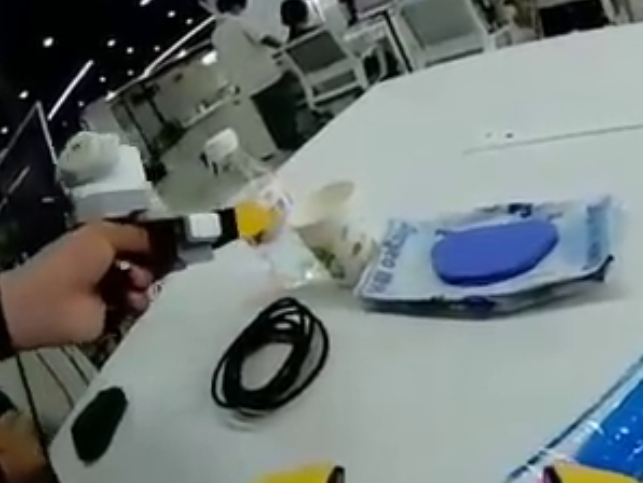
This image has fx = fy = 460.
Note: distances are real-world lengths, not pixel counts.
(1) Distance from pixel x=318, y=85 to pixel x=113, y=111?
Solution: 371.3 cm
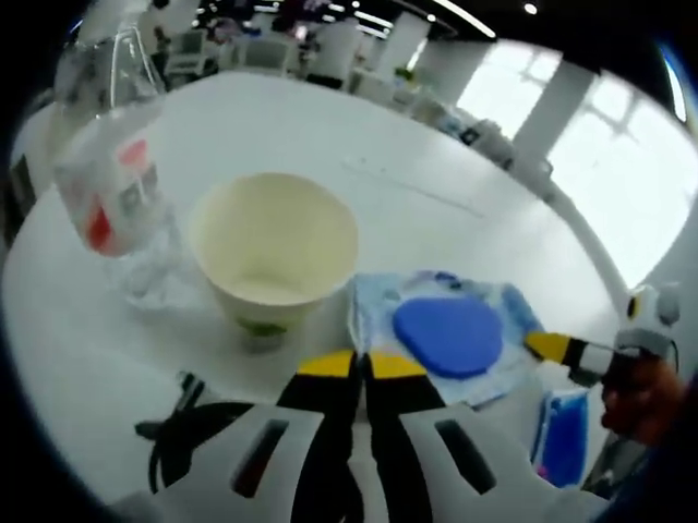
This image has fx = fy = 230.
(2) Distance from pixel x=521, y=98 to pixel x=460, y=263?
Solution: 358.9 cm
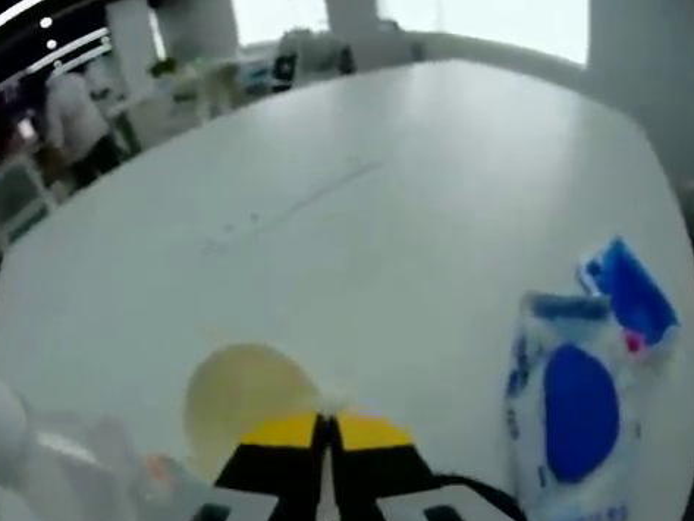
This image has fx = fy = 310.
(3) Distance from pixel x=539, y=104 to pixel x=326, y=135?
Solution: 79.9 cm
